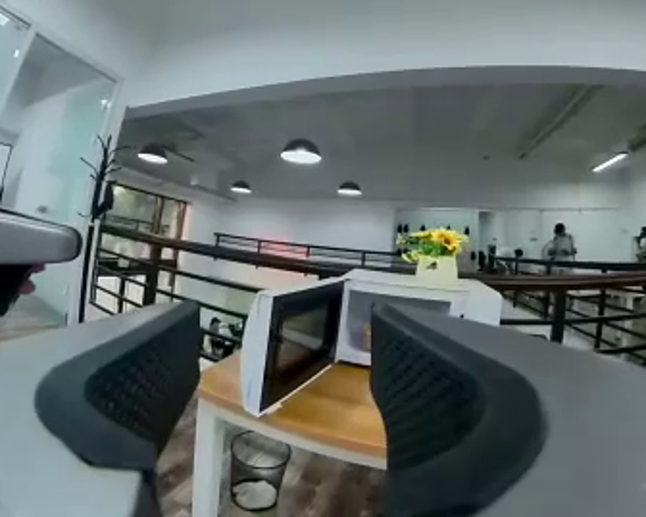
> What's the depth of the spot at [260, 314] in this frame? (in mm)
About 471 mm.
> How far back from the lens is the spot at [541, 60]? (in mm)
Looks like 1034 mm.
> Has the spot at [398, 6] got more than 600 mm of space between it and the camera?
yep
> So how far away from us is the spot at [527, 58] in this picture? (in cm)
Close to 105.3 cm.
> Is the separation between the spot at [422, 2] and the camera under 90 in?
yep
